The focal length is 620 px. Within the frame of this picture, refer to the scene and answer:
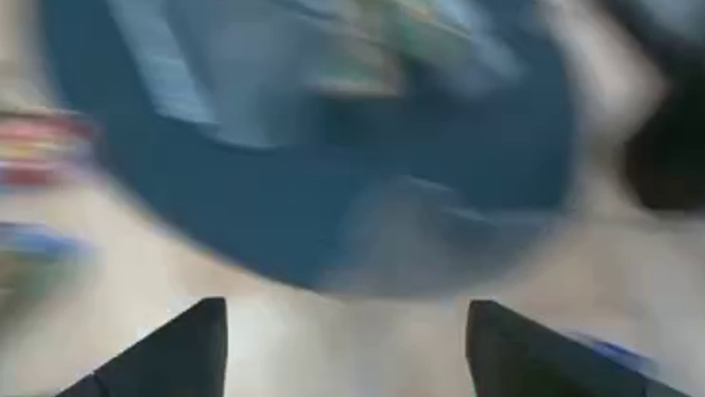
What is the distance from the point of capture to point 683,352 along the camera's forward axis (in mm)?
371

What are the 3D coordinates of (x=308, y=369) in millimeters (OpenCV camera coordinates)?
(-21, 78, 278)

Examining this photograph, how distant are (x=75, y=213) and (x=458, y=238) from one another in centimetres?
20.2

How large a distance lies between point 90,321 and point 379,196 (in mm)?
164

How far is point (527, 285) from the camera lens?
1.154 ft

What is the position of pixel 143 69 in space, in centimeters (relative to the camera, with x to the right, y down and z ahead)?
(-11.4, -7.0, 32.8)

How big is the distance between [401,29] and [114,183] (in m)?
0.196

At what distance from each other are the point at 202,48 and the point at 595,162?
26.7cm

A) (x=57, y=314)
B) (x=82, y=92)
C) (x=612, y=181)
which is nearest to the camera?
(x=57, y=314)

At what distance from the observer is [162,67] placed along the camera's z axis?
33.4 cm

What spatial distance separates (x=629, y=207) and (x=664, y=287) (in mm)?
56

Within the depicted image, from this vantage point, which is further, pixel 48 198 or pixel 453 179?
pixel 453 179

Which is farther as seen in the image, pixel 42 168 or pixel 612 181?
pixel 612 181

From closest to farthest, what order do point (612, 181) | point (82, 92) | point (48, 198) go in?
1. point (48, 198)
2. point (82, 92)
3. point (612, 181)

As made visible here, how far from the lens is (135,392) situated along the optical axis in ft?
0.222

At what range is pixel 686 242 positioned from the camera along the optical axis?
1.381 ft

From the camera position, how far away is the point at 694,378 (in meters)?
0.363

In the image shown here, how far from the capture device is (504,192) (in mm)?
382

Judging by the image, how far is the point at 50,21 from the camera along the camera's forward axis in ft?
1.058

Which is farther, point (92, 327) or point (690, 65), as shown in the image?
point (690, 65)

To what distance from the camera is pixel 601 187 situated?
1.375ft

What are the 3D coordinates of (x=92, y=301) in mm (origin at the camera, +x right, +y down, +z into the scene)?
(-113, 44, 256)

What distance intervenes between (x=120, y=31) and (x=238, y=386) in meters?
0.207
